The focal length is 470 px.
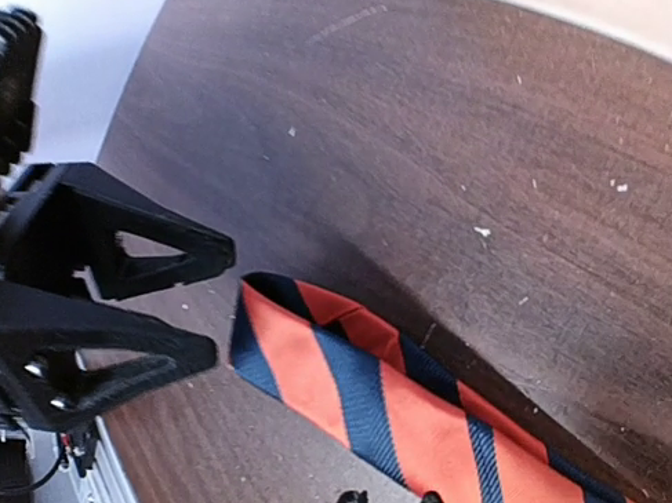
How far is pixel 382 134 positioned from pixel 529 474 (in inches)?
5.45

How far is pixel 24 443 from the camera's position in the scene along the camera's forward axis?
2.041 feet

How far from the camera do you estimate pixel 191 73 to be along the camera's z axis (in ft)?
1.14

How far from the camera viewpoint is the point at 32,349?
125 millimetres

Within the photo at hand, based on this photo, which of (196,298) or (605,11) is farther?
(196,298)

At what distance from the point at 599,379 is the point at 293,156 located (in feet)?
0.56

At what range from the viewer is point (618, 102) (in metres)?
0.12

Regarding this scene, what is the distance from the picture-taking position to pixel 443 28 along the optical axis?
176 millimetres

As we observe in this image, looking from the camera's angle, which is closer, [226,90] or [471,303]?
[471,303]

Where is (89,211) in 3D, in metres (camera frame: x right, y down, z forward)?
(-0.101, -0.016, 0.173)

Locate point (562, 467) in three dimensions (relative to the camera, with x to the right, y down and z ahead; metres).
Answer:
(0.063, 0.062, 0.113)

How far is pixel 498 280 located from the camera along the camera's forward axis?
142 millimetres

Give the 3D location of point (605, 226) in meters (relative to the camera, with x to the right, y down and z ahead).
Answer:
(0.077, -0.008, 0.120)

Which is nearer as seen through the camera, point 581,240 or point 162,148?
point 581,240

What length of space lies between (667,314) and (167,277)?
188 millimetres

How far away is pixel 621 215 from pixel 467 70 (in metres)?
0.08

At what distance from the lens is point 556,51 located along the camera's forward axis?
0.14 meters

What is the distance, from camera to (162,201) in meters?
0.33

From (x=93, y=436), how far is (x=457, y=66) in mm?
413

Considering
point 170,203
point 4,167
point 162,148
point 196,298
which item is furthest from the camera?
point 162,148

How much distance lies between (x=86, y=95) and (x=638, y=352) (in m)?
0.59

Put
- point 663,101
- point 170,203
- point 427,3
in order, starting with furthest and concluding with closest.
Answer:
point 170,203
point 427,3
point 663,101

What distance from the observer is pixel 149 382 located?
0.15 m
